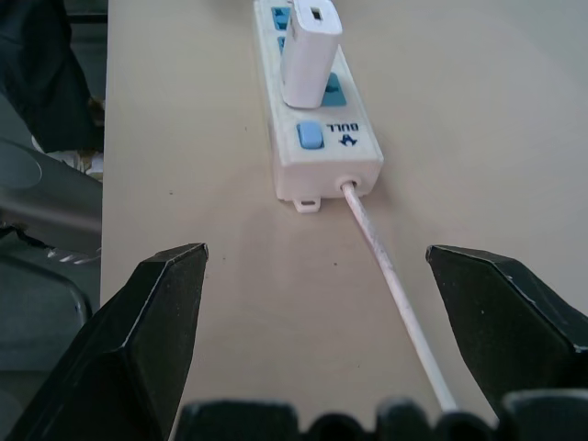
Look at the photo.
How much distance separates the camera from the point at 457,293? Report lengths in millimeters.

88 millimeters.

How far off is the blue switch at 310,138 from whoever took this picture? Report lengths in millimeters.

188 millimeters.

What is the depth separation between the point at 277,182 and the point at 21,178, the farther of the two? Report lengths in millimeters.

180 millimeters.

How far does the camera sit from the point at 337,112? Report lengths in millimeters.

207 millimeters.

